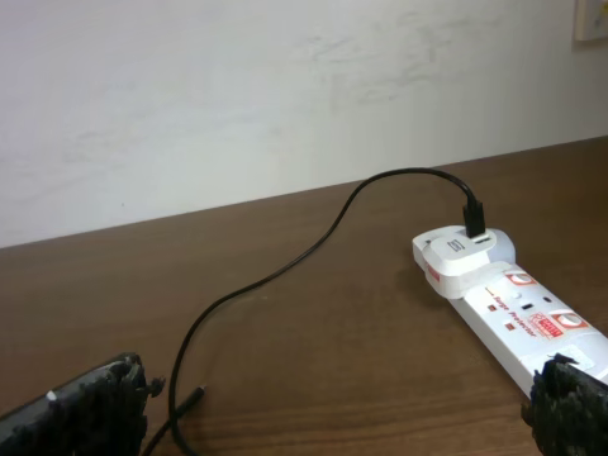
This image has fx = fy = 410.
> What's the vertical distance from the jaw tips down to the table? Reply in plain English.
The tool tip's height over the table is 17.3 centimeters.
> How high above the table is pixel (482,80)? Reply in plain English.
Measured up from the table, pixel (482,80) is at 11.4 centimeters.
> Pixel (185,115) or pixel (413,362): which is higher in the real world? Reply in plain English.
Of pixel (185,115) and pixel (413,362), pixel (185,115) is higher.
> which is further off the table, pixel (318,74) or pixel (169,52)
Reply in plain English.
The one that's higher is pixel (169,52).
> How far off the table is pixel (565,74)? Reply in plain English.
Relative to the table, the height of pixel (565,74) is 10.1 centimeters.
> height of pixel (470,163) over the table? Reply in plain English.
Measured up from the table, pixel (470,163) is at 0.0 centimeters.
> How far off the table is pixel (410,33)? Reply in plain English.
Relative to the table, the height of pixel (410,33) is 19.1 centimeters.
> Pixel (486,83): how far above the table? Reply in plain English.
Pixel (486,83) is 10.9 centimeters above the table.
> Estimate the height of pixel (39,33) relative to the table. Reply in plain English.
Measured up from the table, pixel (39,33) is at 27.9 centimeters.
